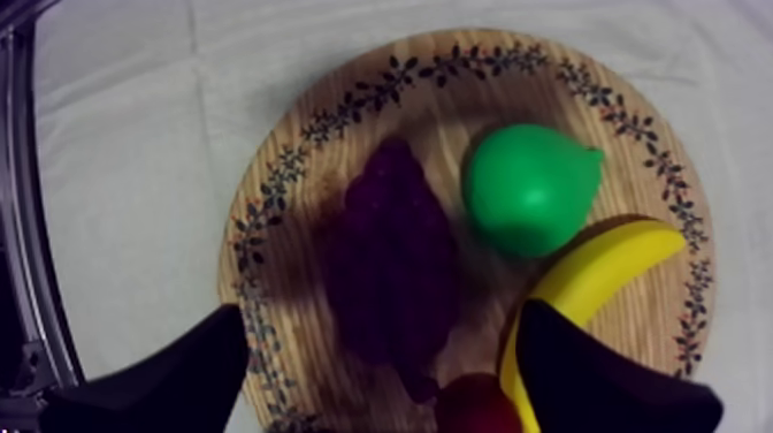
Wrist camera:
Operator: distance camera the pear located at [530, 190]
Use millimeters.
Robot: 193 mm.
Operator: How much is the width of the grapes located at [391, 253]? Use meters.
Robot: 0.063 m.
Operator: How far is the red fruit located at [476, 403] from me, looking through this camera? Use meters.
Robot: 0.213 m.
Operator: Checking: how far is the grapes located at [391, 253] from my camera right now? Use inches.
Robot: 7.9 in.
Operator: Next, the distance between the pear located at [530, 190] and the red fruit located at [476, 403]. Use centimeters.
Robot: 11.1 cm.
